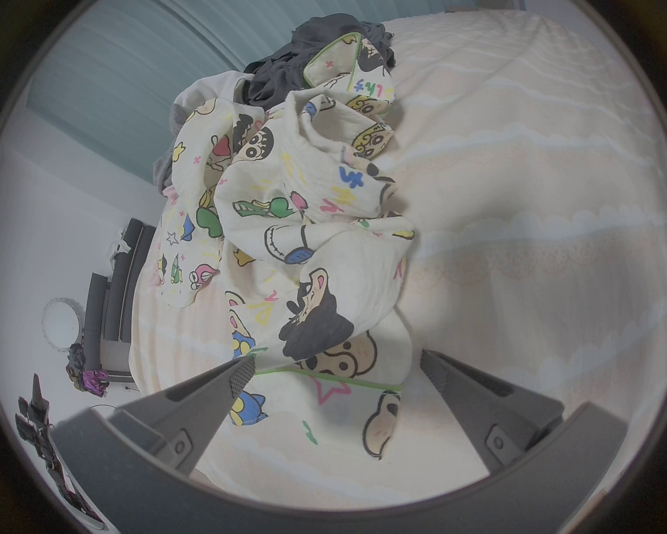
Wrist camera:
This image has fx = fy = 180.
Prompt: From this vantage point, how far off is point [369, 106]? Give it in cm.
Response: 9.8cm or so.

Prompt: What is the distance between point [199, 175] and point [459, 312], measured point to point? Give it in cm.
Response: It's about 20.4cm.

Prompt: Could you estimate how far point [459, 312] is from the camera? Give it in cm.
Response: Estimated at 7.7cm.

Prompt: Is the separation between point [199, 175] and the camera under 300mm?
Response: yes

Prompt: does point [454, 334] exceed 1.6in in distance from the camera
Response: yes

